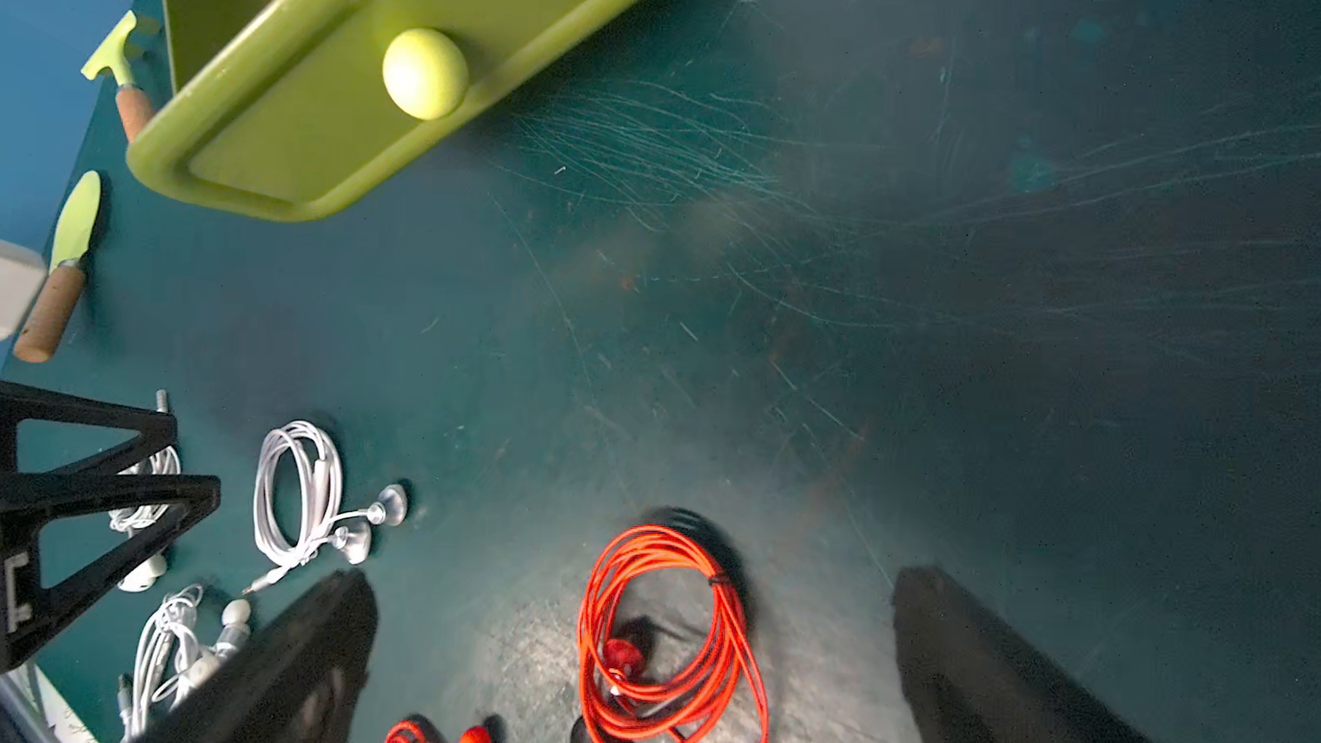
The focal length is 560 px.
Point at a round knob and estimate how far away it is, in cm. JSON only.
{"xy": [421, 68], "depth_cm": 16.0}
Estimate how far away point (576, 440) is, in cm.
22.8
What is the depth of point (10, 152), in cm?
55.6
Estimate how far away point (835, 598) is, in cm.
17.4
